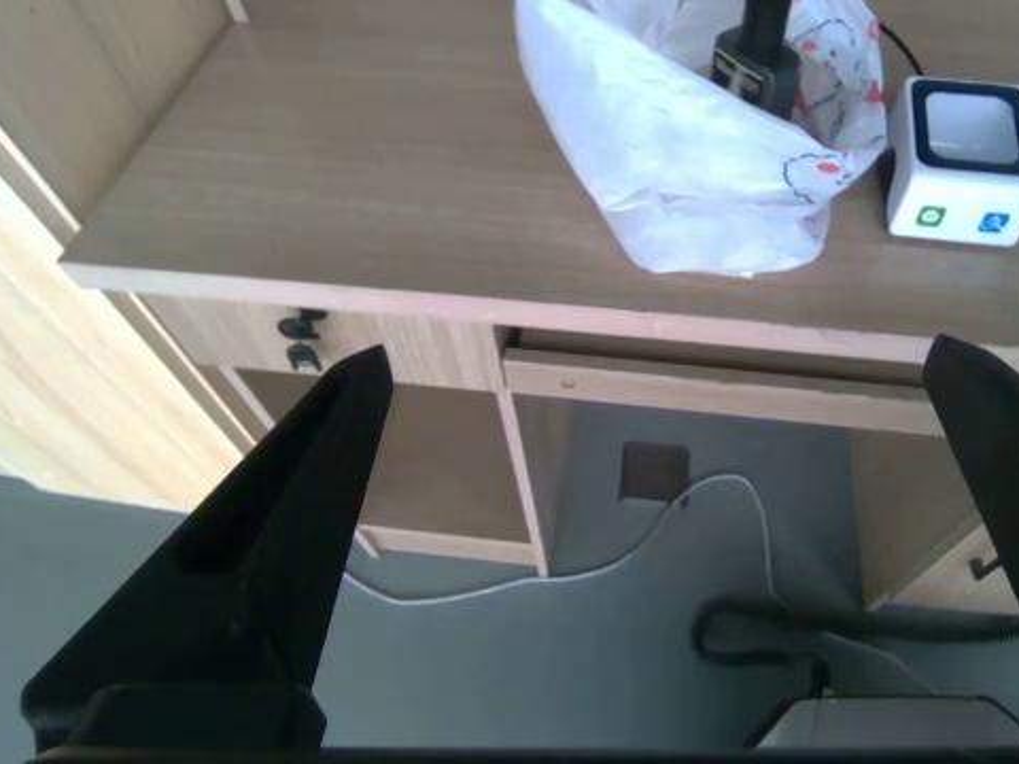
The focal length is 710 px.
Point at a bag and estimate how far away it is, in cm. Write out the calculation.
Pixel: (714, 179)
Edge pixels: (555, 137), (886, 137)
Span in pixels = 886 − 555 = 331 px
True span ≈ 22.8 cm
Distance from the camera = focal length × true span / span in pixels = 710 × 22.8 / 331 = 48.9 cm
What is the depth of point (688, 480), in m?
1.20
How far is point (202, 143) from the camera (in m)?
0.59
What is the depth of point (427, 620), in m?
1.07
